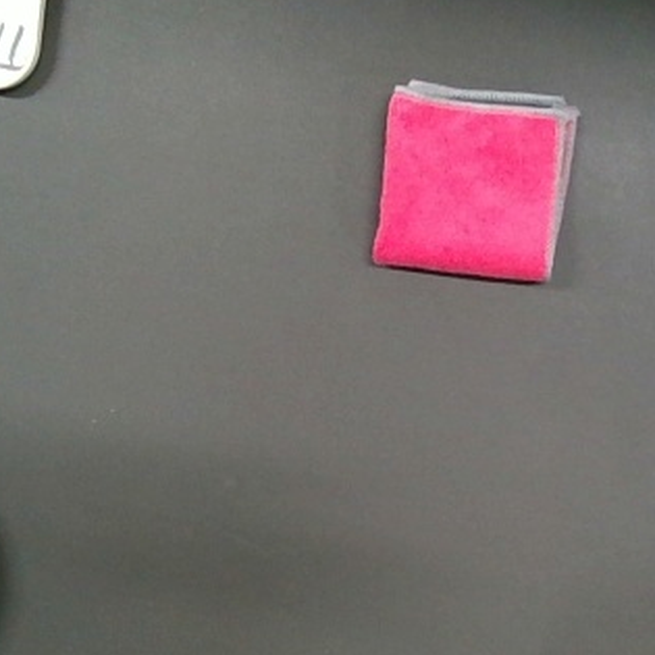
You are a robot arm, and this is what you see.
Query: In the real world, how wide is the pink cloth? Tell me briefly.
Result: 4.7 inches, roughly.
